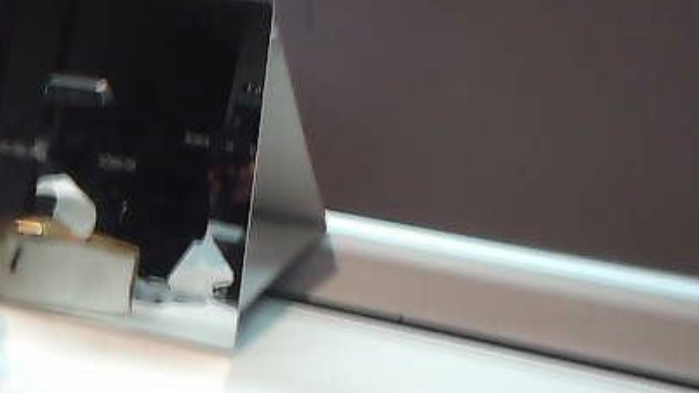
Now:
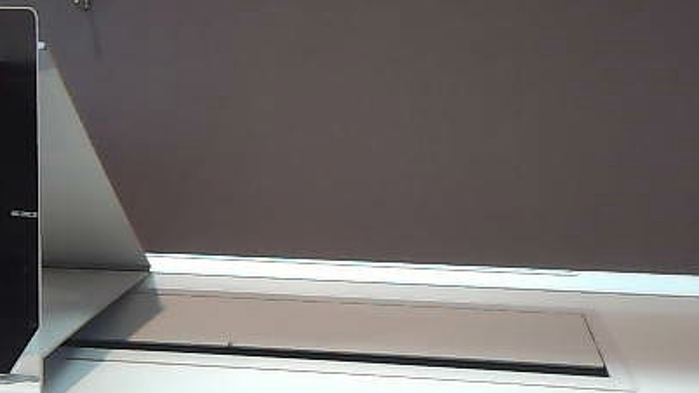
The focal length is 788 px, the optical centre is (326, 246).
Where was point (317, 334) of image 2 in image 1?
[485, 318]
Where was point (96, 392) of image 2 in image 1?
[280, 344]
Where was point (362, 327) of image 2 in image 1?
[530, 318]
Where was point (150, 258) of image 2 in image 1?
[329, 217]
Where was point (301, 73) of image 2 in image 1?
[506, 60]
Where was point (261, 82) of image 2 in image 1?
[464, 64]
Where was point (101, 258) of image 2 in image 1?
[286, 212]
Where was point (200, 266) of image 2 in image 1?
[375, 232]
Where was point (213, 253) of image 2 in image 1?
[389, 220]
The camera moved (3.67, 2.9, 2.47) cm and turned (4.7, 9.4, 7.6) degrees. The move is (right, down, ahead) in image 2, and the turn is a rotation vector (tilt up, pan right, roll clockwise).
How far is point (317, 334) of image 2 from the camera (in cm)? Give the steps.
Same point in image 1: (485, 318)
Lens distortion: small
With the camera's turn undone = (485, 318) rotated by (-4.7, -9.4, -7.6) degrees = (367, 369)
Shift in x = 367 - 317 = 50 px
Pixels from centre = 367 - 326 = 41 px
Depth = (focal length × move right - pixels from centre × move ahead) / shift = (788 × 3.67 - 41 × 2.47) / 50 = (2891.96 - 101.27) / 50 = 2790.69 / 50 = 55.8 cm
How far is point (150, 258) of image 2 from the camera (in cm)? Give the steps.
Same point in image 1: (329, 217)
Lens distortion: small
With the camera's turn undone = (329, 217) rotated by (-4.7, -9.4, -7.6) degrees = (199, 290)
Shift in x = 199 - 150 = 49 px
Pixels from centre = 199 - 326 = -127 px
Depth = (focal length × move right - pixels from centre × move ahead) / shift = (788 × 3.67 - (-127) × 2.47) / 49 = (2891.96 - (-313.69)) / 49 = 3205.65 / 49 = 65.4 cm
